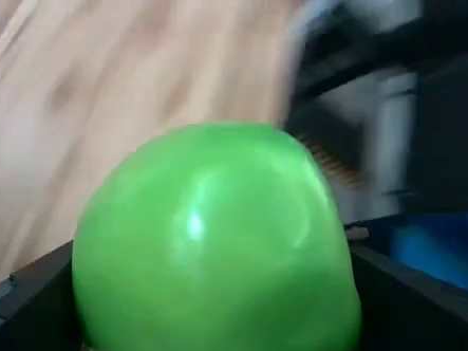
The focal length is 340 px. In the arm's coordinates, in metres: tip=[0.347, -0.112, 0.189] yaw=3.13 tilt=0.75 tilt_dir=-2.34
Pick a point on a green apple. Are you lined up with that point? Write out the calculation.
Green apple: pixel (213, 248)
Going straight down, the gripper lands at: (220, 252)
Offset right in the image ~ -0.023 m
Offset up in the image ~ 0.002 m
Image right, in the arm's axes = (cos(yaw), sin(yaw)) = (cos(3.13), sin(3.13)) = (-1.000, 0.012)
Image up, in the arm's axes = (-sin(yaw), cos(yaw)) = (-0.012, -1.000)
Move = offset right * image right + offset up * image up = -0.023 * (-1.000, 0.012) + 0.002 * (-0.012, -1.000) = (0.023, -0.002) m
New position = tip + move = (0.347, -0.112) + (0.023, -0.002) = (0.370, -0.114) m
Distance to move = sqrt(0.023**2 + (-0.002)**2) = 0.023 m
Lined up (within 0.02 m)? 0.023 >= 0.02, so no
